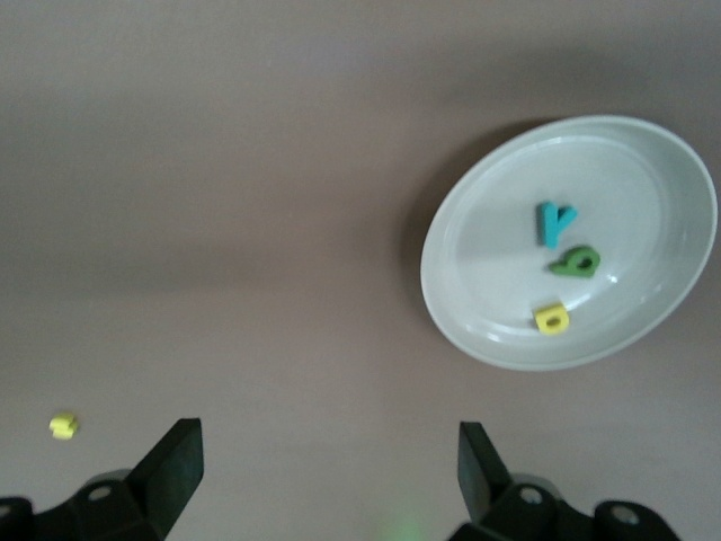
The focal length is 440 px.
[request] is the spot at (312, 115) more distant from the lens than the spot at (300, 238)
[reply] nope
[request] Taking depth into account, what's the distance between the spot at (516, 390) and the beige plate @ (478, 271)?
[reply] 5.6 inches
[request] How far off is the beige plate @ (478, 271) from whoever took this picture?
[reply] 12.9 inches
